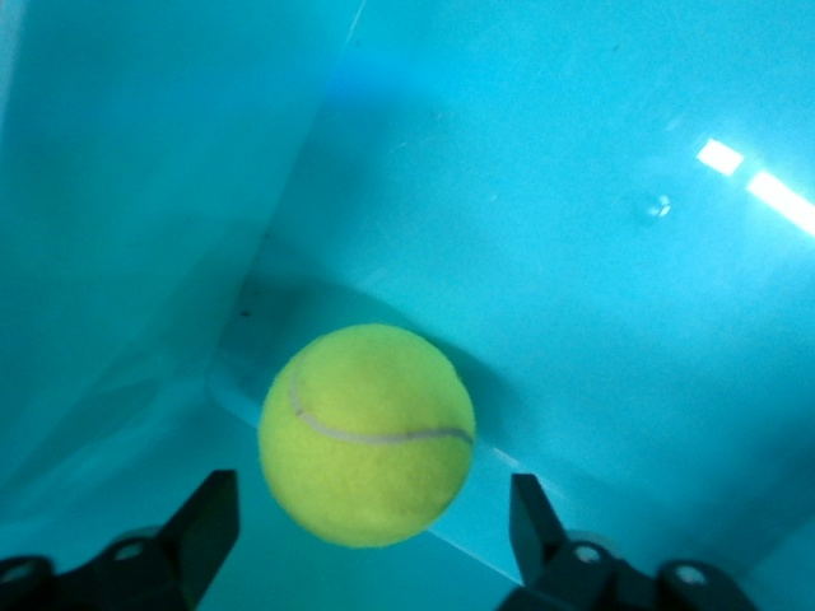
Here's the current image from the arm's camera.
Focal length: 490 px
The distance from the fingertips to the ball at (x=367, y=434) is 2.4 cm.
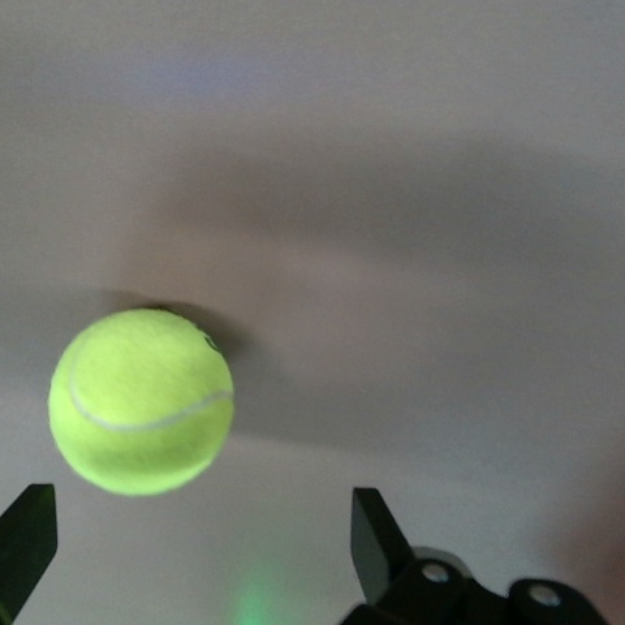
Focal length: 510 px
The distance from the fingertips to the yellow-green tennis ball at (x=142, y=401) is 4.1 cm.
